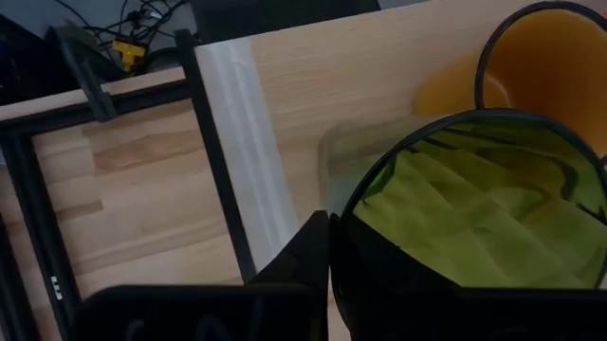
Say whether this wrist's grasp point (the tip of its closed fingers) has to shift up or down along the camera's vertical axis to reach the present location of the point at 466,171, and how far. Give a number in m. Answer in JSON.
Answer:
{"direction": "up", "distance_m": 0.020}

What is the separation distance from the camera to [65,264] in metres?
0.364

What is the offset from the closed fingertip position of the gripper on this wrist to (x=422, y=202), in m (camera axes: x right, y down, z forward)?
(0.045, -0.006, 0.035)

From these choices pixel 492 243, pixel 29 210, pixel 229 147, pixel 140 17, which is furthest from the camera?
pixel 140 17

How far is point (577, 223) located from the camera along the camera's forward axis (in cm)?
12.2

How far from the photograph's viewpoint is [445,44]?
276 millimetres

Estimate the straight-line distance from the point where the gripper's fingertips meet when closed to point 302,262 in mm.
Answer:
44

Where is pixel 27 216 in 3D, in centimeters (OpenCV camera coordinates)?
(-31.7, 4.9, 34.6)

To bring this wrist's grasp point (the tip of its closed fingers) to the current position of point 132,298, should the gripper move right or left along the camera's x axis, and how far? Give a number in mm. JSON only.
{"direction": "left", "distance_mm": 30}

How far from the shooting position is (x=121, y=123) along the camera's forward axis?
0.378 meters

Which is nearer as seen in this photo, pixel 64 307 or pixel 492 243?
pixel 492 243

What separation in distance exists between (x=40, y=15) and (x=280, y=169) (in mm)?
1298

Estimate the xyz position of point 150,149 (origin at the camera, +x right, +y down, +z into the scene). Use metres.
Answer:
(-0.194, -0.031, 0.383)

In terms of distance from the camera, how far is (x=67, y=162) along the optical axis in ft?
1.213

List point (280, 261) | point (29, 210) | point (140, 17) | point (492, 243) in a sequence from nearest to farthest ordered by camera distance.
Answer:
1. point (280, 261)
2. point (492, 243)
3. point (29, 210)
4. point (140, 17)

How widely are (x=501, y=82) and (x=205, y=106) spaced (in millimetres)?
268

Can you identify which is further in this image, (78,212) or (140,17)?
(140,17)

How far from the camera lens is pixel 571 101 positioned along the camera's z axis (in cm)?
24.8

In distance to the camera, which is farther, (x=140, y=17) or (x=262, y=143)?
(x=140, y=17)

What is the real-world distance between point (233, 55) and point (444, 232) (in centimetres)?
20.9

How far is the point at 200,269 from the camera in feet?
1.286

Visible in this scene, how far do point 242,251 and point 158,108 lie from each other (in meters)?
0.237

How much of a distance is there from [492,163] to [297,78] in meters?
0.171

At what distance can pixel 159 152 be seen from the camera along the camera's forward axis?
1.262 feet

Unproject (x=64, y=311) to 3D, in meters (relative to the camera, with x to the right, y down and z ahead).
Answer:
(-0.281, 0.161, 0.355)

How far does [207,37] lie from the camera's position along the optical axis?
722 mm

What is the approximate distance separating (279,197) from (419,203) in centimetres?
13.7
